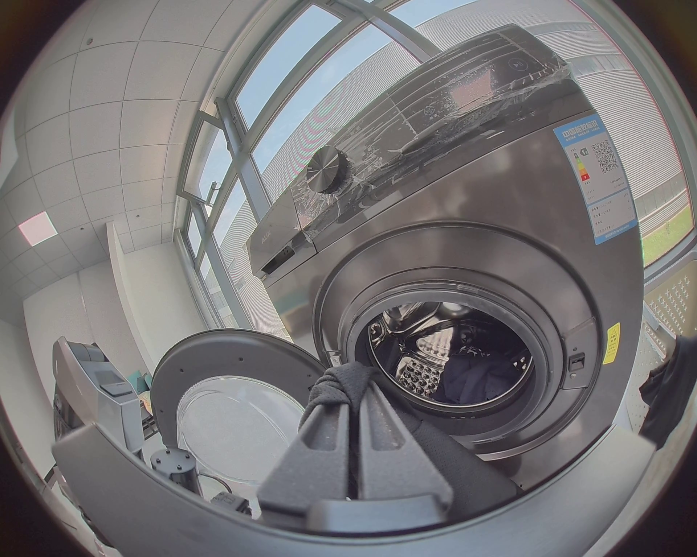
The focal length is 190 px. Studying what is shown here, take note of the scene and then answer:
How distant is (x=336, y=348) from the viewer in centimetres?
34.7

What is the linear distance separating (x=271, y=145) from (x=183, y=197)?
1.934m

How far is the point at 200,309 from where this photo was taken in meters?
2.871

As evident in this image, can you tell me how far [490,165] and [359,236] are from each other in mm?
159

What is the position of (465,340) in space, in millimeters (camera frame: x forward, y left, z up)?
(505, -356, -192)

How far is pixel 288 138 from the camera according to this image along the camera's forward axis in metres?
1.154

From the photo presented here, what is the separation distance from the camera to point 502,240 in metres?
0.146

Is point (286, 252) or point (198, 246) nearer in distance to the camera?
point (286, 252)

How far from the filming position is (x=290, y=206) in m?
0.275

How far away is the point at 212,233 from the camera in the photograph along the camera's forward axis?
2269 millimetres

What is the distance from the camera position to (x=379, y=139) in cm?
16.9

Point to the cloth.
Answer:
[340, 381]

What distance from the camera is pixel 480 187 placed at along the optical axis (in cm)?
13.9

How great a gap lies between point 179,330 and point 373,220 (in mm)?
3810

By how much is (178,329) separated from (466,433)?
386.9cm

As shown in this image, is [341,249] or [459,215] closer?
[459,215]

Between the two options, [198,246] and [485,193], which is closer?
[485,193]

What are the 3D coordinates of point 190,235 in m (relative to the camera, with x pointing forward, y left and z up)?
(2.848, 2.986, 0.809)
